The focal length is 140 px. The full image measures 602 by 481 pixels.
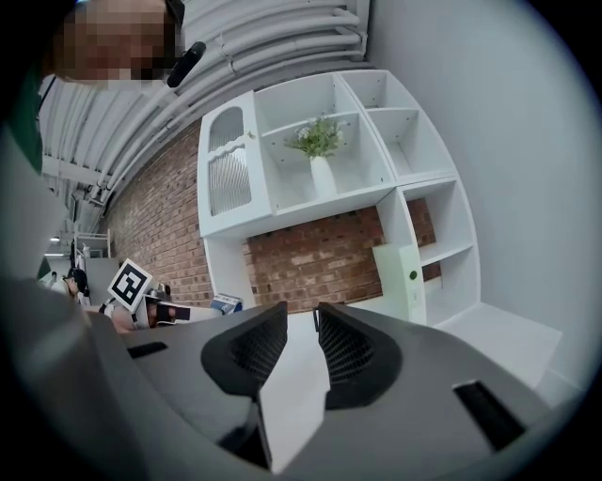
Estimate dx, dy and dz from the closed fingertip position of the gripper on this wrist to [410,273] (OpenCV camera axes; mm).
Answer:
(331, 70, 242)

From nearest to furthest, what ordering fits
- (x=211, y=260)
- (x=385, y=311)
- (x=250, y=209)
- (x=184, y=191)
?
(x=250, y=209), (x=211, y=260), (x=385, y=311), (x=184, y=191)

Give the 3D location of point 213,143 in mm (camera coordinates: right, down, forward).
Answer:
(-400, -407, 520)

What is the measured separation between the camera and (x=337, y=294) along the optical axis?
709 millimetres

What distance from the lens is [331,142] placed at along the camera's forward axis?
46.6 cm

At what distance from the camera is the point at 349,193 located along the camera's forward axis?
422mm

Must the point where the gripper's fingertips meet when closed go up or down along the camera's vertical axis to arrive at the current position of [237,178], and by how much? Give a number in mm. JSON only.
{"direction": "up", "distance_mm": 253}

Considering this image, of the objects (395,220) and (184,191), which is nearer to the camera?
(395,220)

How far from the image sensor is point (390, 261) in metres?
0.435

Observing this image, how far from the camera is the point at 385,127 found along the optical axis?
519 mm

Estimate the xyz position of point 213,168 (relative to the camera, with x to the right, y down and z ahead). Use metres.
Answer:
(-0.365, -0.266, 0.505)

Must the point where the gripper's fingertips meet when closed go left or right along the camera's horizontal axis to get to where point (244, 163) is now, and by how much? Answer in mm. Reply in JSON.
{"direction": "left", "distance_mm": 203}

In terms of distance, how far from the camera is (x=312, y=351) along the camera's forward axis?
0.531 m

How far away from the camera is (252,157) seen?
462mm

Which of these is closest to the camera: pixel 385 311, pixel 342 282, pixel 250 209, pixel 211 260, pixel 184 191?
pixel 250 209

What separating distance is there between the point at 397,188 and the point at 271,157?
1.757ft

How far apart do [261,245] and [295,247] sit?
20.5cm

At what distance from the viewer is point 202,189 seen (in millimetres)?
496

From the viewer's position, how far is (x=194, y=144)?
1004mm

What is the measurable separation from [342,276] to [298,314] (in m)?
0.298

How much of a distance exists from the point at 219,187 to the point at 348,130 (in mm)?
594

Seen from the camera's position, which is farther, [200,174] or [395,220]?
[200,174]

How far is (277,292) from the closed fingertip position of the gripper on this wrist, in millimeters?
727

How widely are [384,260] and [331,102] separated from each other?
0.895m

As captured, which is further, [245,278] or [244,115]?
[245,278]

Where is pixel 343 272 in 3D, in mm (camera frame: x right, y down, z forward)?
(226, 213, 713)

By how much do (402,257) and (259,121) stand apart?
753mm
